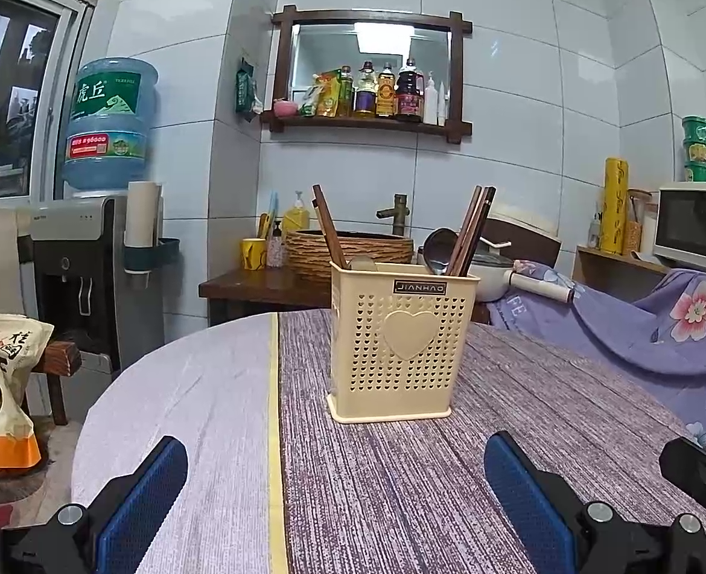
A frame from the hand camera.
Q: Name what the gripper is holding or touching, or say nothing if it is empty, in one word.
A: Nothing
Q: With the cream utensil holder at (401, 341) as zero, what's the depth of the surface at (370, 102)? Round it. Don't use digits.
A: Eighty-six centimetres
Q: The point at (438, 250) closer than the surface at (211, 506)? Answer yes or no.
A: No
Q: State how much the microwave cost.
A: Can't tell from a photo
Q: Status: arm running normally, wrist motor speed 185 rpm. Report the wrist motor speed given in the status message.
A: The wrist motor speed is 185 rpm.
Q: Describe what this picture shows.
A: A perforated plastic holder with chopsticks and other utensils stands on a cloth-covered round table in a tiled room, with a water dispenser, a basin and a mirrored shelf of bottles behind it.
